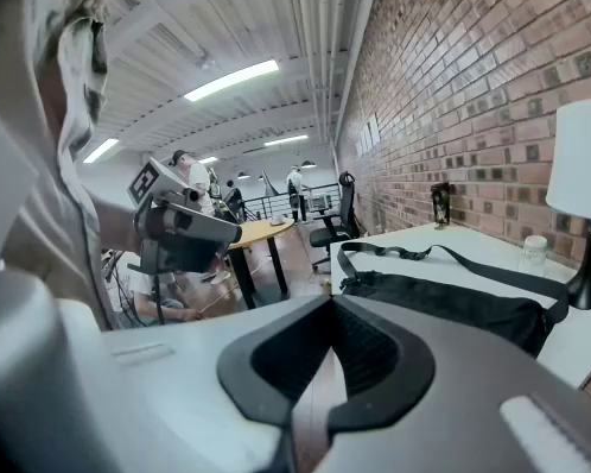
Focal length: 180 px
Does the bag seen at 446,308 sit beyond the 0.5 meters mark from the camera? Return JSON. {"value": false}
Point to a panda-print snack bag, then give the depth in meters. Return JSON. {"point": null, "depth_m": null}
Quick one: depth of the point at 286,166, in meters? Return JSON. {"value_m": 4.77}
